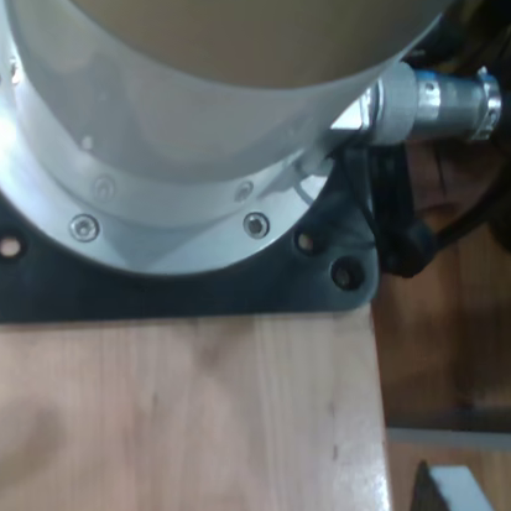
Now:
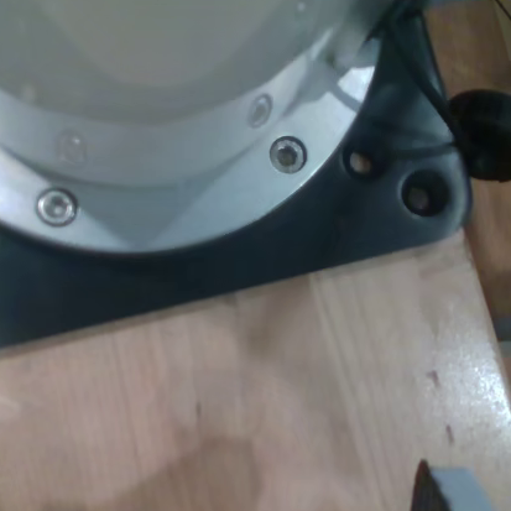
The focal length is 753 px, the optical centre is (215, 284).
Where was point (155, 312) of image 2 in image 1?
[136, 320]
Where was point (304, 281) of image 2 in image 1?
[250, 319]
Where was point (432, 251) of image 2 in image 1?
[346, 317]
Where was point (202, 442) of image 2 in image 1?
[152, 424]
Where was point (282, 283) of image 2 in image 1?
[234, 318]
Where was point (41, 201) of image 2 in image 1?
[73, 221]
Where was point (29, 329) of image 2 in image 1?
[42, 314]
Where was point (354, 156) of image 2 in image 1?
[302, 236]
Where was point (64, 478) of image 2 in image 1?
[44, 431]
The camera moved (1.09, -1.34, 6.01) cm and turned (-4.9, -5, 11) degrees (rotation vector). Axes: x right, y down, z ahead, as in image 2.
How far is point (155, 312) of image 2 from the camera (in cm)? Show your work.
Match in image 1: (136, 320)
Lens distortion: small
Without the rotation = (136, 320) rotated by (4.9, 5, -11) degrees = (204, 264)
Parallax in x = 204 - 155 = 49 px
Pixels from centre = 204 - 215 = -11 px
Depth = (focal length * move right - pixels from centre * move ahead) / parallax = (753 * 1.09 - (-11) * 6.01) / 49 = (820.77 - (-66.11)) / 49 = 886.88 / 49 = 18.1 cm
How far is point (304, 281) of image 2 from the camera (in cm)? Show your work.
Match in image 1: (250, 319)
Lens distortion: small
Without the rotation = (250, 319) rotated by (4.9, 5, -11) degrees = (316, 241)
Parallax in y = 241 - 281 = -40 px
Pixels from centre = 241 - 284 = -43 px
Depth = (focal length * move down - pixels from centre * move ahead) / parallax = (753 * (-1.34) - (-43) * 6.01) / (-40) = (-1009.02 - (-258.43)) / (-40) = -750.59 / (-40) = 18.8 cm
